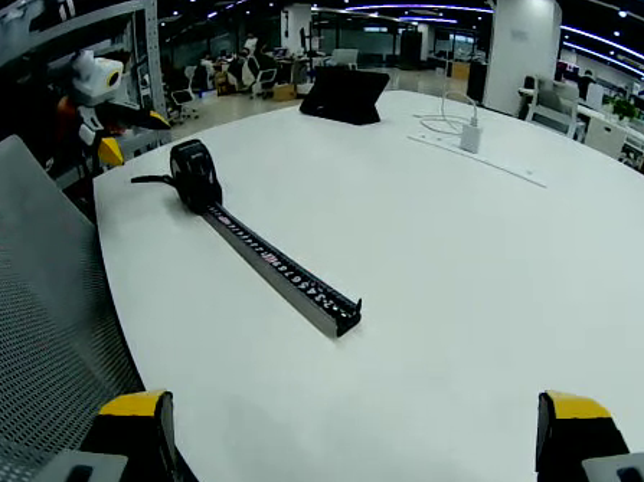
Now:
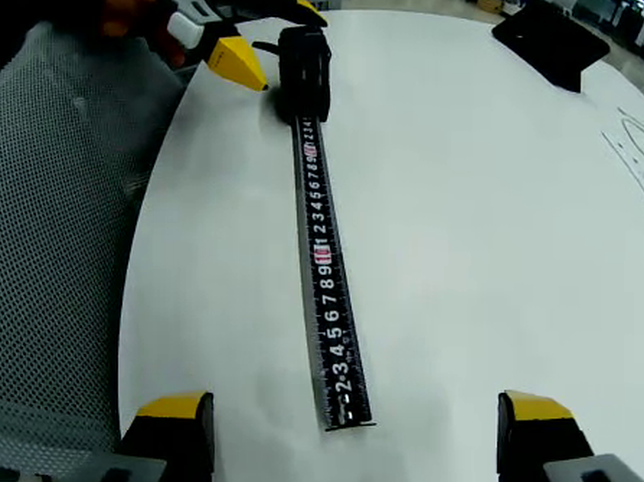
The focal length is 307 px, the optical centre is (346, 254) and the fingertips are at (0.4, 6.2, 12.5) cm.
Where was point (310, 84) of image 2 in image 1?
[206, 179]
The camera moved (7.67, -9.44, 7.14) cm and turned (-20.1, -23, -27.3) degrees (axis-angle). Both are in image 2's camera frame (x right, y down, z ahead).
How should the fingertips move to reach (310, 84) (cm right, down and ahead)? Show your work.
Same point in image 1: (206, 179)
Lens distortion: too large to triangulate
Depth by eye ≈ 23.5 cm
Right of the camera ≈ -3.1 cm
Down from the camera ≈ -14.7 cm
From the fingertips = (right, down, depth) − fingertips = (-3.1, -14.7, 23.5) − (0.4, 6.2, 12.5) = (-3.5, -20.9, 11.0) cm
Would the fingertips close on that exact spot? no
